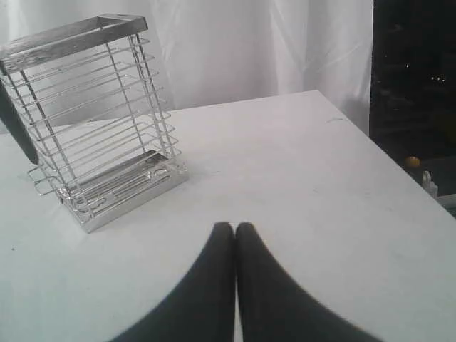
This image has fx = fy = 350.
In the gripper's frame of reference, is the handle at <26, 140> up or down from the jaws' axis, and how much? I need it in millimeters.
40 millimeters down.
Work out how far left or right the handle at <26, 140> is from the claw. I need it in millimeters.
207 millimeters left.
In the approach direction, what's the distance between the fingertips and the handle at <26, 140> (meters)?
0.251 meters.
